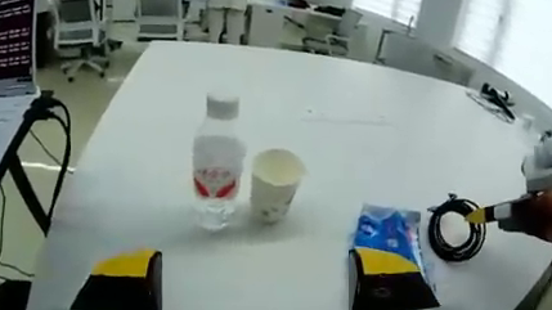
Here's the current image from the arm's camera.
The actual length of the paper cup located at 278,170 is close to 9.5 cm.
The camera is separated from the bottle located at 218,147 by 26.8 cm.
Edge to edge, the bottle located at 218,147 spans 5.1 cm.
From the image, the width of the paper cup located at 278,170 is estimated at 5.5 cm.
